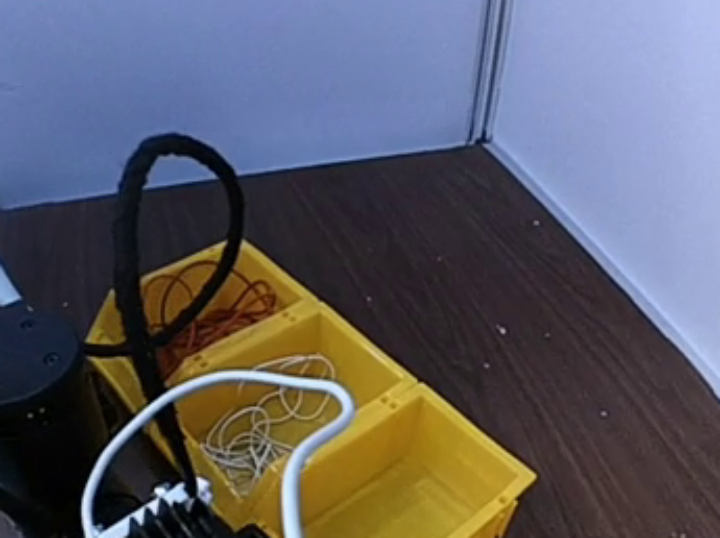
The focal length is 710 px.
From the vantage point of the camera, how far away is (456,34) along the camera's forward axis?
97.6 cm

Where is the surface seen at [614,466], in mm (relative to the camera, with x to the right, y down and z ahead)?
(226, 174, 585)

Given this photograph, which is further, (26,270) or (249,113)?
(249,113)

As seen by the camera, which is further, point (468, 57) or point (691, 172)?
point (468, 57)

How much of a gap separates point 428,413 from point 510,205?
0.44 metres

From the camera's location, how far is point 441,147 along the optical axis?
3.583 feet

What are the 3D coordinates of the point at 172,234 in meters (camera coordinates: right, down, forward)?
(-0.217, -0.039, 0.802)

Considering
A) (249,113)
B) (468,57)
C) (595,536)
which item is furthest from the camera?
(468,57)

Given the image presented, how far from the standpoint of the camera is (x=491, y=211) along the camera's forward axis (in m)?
0.89

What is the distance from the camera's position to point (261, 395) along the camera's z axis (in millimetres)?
601

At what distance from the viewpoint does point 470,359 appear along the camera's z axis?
0.68 m

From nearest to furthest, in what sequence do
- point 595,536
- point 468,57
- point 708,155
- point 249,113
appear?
point 595,536
point 708,155
point 249,113
point 468,57

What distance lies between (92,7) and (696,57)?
68.5 cm

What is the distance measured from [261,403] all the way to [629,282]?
1.537ft

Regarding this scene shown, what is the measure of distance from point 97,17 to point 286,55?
0.837 ft

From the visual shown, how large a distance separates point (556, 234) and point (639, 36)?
0.26 m

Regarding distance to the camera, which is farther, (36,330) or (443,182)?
(443,182)

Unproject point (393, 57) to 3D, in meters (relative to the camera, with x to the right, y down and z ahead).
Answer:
(0.049, -0.295, 0.963)

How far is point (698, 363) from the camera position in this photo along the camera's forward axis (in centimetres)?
71.0

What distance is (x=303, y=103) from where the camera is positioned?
3.142 feet

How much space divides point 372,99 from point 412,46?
9.4 centimetres

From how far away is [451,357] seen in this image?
2.231 ft

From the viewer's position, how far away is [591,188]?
0.86 meters
